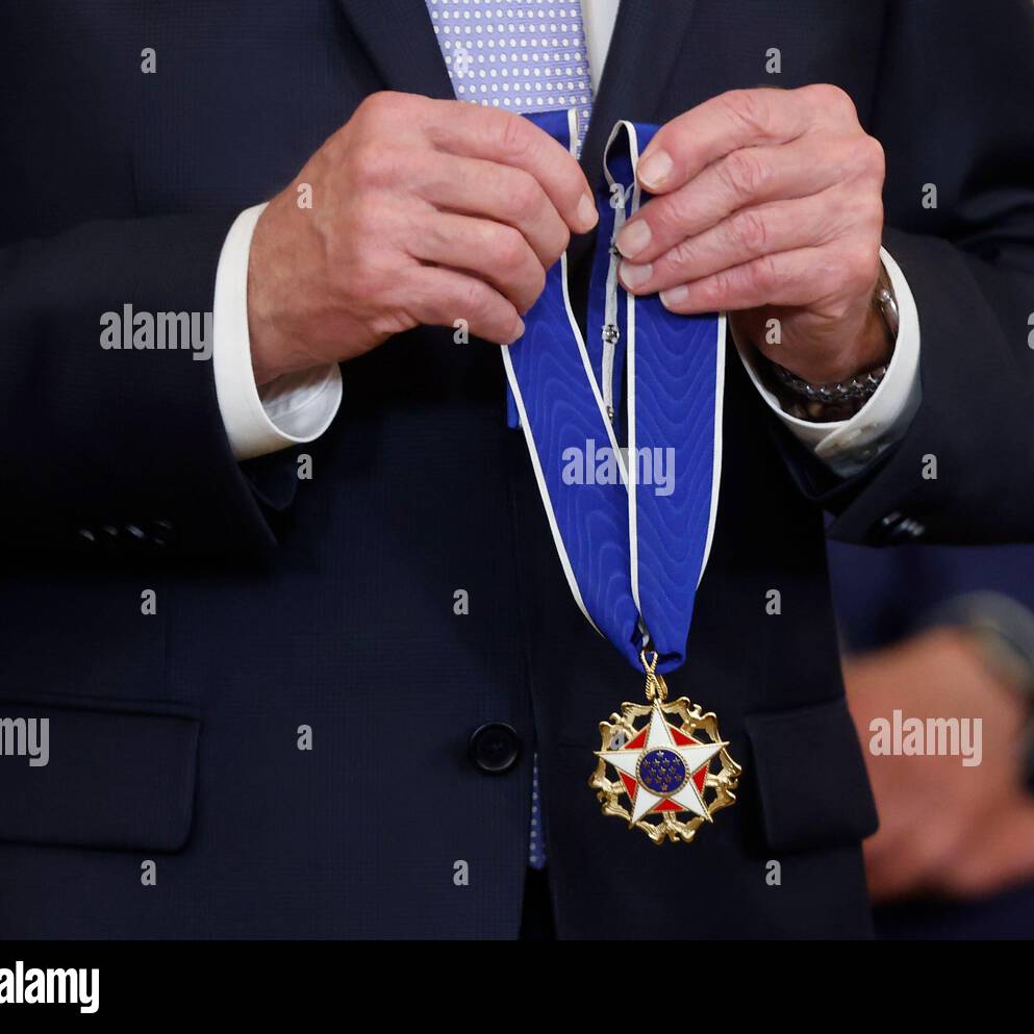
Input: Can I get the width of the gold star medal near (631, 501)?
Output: 7 cm
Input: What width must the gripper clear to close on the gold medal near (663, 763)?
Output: 5 cm
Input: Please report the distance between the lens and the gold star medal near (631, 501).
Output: 94 cm
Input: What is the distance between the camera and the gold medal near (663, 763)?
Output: 95 cm
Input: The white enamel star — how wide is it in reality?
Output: 4 cm
